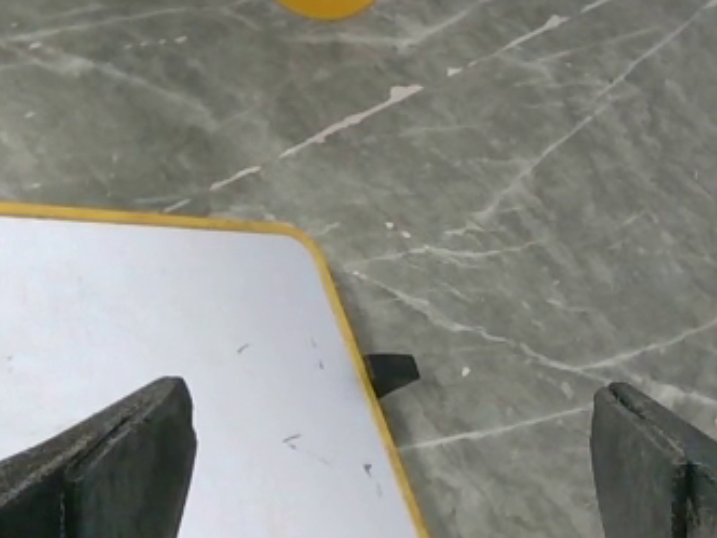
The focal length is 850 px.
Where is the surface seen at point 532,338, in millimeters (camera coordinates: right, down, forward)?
(94, 37, 450)

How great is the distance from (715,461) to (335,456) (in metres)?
0.283

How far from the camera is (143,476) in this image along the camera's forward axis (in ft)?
0.400

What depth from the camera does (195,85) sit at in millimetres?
507

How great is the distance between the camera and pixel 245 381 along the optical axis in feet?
1.196

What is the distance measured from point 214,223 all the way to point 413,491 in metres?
0.160

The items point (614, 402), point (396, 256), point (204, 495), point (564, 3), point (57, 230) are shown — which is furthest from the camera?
point (564, 3)

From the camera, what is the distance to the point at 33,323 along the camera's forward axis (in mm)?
323

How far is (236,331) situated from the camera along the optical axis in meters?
0.377

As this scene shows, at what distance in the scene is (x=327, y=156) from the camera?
1.613 ft

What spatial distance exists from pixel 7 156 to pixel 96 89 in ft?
0.205

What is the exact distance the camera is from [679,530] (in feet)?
0.328

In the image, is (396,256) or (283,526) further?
(396,256)

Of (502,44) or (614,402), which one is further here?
(502,44)

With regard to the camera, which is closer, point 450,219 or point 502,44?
point 450,219

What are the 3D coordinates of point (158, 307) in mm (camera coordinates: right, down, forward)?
(-82, 16, 359)

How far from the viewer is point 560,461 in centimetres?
42.1

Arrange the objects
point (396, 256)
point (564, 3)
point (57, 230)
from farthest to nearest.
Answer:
point (564, 3) > point (396, 256) > point (57, 230)

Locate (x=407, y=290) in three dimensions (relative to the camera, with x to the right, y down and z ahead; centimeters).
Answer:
(2.7, 1.2, 45.8)

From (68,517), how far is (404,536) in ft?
0.965

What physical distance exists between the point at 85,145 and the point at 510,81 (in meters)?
0.254

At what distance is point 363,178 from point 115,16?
183mm

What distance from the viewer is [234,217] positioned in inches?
18.53
